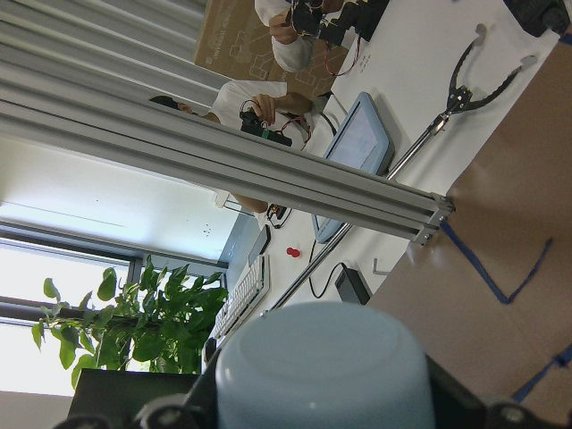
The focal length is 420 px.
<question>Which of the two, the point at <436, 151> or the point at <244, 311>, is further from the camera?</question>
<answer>The point at <244, 311></answer>
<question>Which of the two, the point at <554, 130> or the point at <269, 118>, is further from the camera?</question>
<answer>The point at <269, 118></answer>
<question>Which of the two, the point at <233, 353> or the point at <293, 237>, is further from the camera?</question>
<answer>The point at <293, 237></answer>
